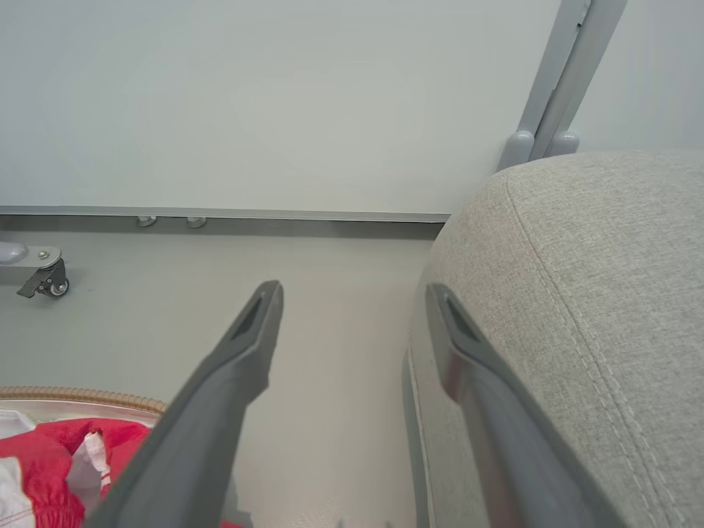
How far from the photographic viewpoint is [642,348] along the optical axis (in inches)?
6.47

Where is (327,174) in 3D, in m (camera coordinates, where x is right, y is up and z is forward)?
(-0.039, 0.145, 0.580)

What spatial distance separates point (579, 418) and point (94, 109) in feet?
2.139

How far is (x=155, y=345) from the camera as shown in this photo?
0.524m

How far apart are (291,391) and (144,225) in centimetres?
47.5

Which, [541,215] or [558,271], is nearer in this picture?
[558,271]

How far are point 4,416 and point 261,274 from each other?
375 millimetres

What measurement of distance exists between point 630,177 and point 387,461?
0.379 metres

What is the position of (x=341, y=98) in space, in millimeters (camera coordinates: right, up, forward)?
(-14, 229, 495)

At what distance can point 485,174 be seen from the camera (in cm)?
58.2

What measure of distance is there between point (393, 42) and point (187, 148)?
336mm

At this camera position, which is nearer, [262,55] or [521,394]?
[521,394]

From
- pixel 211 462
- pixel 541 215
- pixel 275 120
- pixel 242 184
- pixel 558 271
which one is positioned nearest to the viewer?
pixel 211 462

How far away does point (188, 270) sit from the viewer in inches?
24.75

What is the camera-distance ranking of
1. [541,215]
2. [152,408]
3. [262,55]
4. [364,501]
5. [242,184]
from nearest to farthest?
[541,215] → [152,408] → [364,501] → [262,55] → [242,184]

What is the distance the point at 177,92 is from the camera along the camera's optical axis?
48.5cm

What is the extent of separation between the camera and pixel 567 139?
0.530 meters

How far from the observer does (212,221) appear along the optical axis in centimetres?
72.6

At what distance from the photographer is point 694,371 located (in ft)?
0.494

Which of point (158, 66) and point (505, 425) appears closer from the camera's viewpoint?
point (505, 425)

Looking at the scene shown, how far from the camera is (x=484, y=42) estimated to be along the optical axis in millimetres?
447

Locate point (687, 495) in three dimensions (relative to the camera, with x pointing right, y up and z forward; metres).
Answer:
(0.123, -0.085, 0.128)

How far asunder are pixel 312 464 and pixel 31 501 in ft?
0.894
